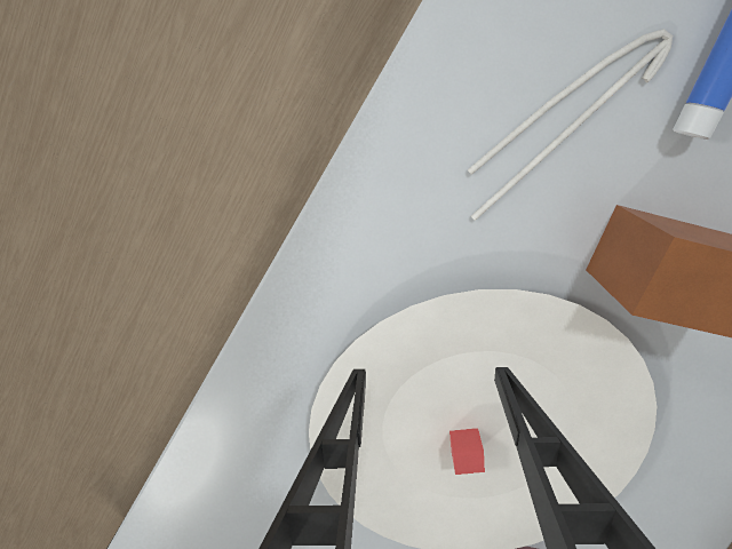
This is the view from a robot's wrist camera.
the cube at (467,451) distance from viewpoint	30.0 centimeters.
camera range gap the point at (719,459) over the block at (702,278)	12.1 centimeters.
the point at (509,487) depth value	34.2 centimeters.
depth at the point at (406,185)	25.1 centimeters.
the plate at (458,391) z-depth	30.5 centimeters.
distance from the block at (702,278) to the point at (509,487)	22.1 centimeters.
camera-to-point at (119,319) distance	107.3 centimeters.
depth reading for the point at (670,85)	22.2 centimeters.
